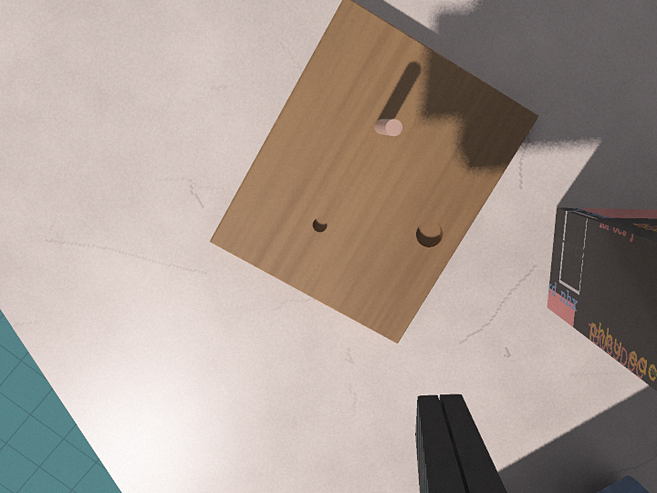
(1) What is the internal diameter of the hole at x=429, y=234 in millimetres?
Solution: ~9 millimetres
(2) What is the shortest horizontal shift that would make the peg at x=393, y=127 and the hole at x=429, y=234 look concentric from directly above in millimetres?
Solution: ~37 millimetres
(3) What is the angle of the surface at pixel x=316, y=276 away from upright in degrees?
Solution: ~90°
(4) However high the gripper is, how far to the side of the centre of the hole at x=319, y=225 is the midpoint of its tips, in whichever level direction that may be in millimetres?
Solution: ~33 millimetres
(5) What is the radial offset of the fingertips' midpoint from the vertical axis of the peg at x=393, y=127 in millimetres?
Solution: ~55 millimetres
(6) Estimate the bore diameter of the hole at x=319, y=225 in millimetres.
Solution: ~5 millimetres
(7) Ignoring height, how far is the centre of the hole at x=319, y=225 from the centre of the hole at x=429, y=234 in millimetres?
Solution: ~34 millimetres
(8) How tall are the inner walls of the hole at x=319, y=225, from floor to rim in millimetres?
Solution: ~3 millimetres
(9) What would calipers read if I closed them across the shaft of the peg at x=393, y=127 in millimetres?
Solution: ~4 millimetres
